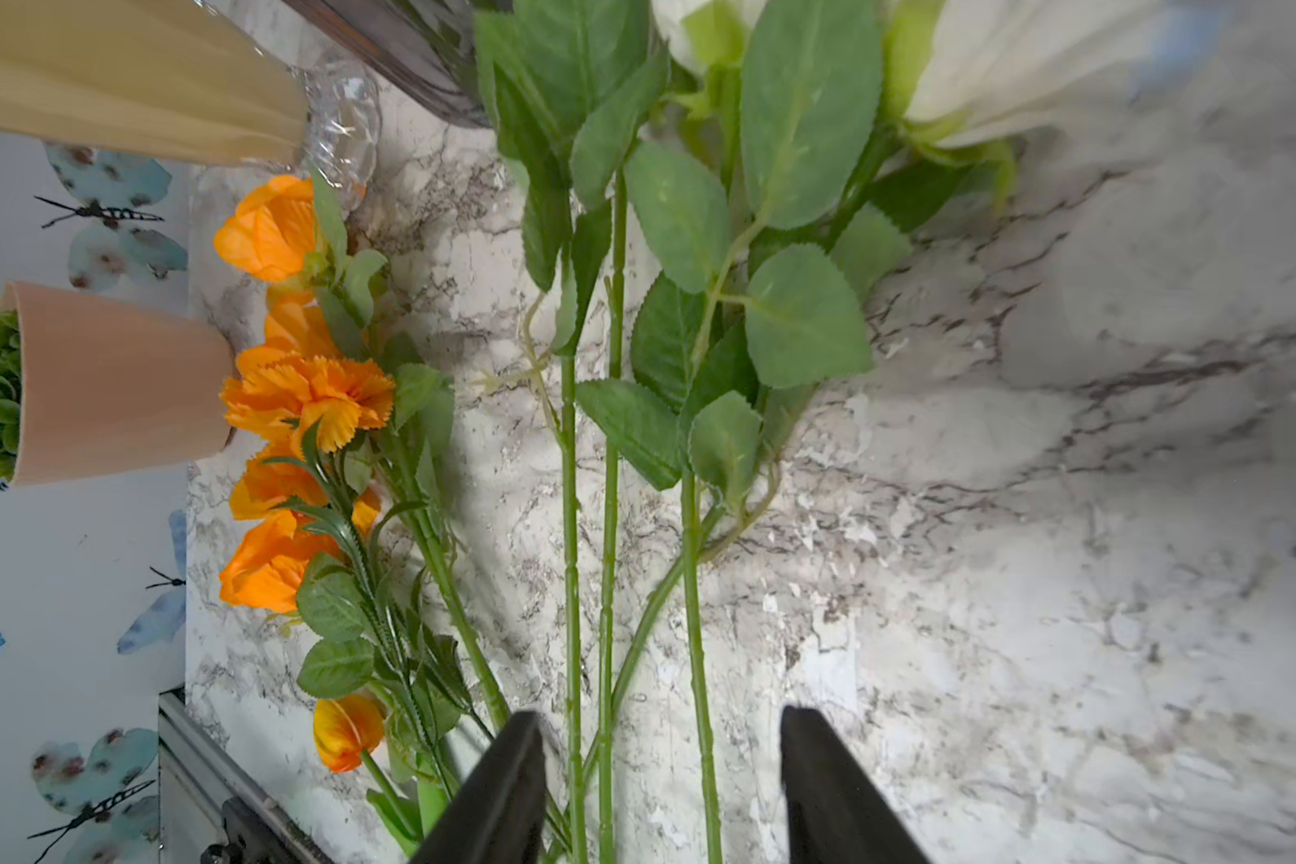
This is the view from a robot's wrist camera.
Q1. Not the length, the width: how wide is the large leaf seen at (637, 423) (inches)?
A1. 0.8 inches

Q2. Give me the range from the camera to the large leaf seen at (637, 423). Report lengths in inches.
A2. 7.4 inches

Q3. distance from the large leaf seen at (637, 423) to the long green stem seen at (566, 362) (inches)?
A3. 1.4 inches

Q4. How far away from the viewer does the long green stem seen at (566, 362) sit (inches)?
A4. 7.9 inches

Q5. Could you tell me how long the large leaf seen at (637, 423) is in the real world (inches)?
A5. 1.6 inches

